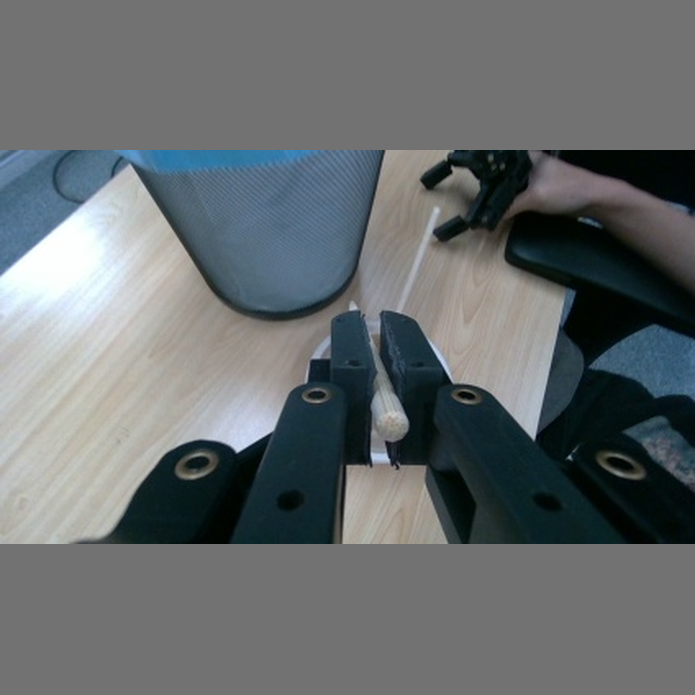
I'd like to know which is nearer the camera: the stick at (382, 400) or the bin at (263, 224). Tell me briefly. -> Should be the stick.
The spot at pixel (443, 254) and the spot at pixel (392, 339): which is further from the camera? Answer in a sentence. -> That's the spot at pixel (443, 254).
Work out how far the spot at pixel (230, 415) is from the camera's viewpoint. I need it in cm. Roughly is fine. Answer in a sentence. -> It's about 35 centimetres away.
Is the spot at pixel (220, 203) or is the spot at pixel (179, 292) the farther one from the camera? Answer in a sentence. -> It would be the spot at pixel (179, 292).
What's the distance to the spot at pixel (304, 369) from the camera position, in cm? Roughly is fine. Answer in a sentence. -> It's about 37 centimetres away.
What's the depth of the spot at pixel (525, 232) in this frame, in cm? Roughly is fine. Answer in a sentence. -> The camera is 44 centimetres from the spot at pixel (525, 232).
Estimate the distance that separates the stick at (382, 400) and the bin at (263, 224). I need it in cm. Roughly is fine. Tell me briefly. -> Best guess: 21 centimetres.
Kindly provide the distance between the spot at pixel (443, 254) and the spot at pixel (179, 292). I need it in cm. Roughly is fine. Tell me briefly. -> Straight line: 32 centimetres.
